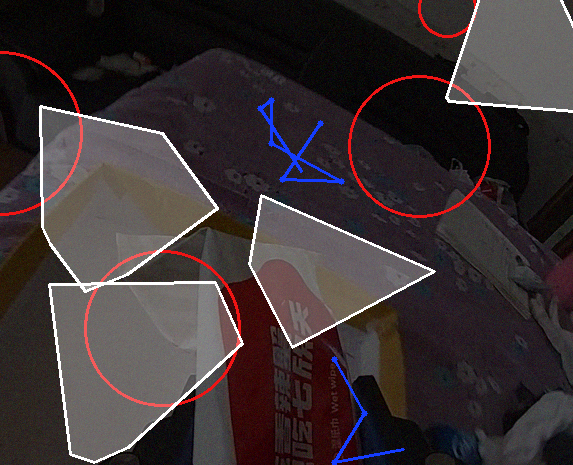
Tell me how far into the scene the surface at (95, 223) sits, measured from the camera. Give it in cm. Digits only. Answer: 23.8
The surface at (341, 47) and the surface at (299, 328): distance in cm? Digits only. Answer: 142.5
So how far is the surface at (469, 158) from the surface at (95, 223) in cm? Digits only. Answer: 155.5
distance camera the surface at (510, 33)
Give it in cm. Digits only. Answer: 137.9
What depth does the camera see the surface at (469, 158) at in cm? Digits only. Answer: 149.5
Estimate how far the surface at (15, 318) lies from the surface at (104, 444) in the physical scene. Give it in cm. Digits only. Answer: 7.9
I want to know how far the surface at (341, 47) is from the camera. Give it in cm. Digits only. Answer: 133.5
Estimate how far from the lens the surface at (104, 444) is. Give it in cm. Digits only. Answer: 15.8
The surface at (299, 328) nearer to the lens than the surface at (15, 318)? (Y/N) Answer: Y
